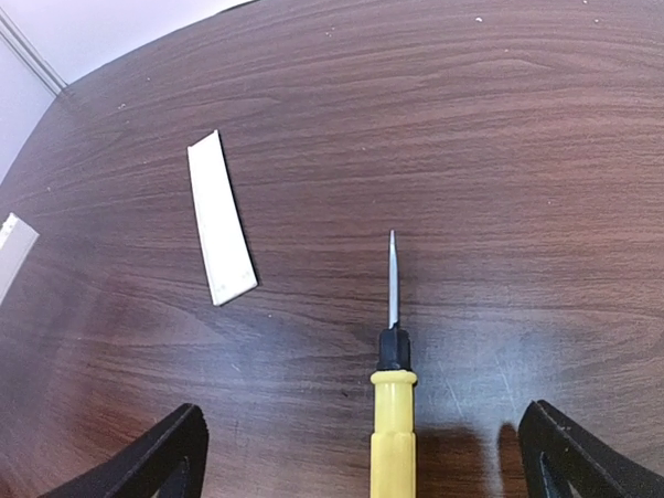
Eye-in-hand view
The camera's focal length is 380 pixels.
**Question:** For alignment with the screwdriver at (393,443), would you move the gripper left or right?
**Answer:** right

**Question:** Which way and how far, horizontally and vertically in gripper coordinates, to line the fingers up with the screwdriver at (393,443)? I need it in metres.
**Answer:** 0.012 right / 0.039 down

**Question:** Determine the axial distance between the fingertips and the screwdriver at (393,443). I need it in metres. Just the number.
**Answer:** 0.022

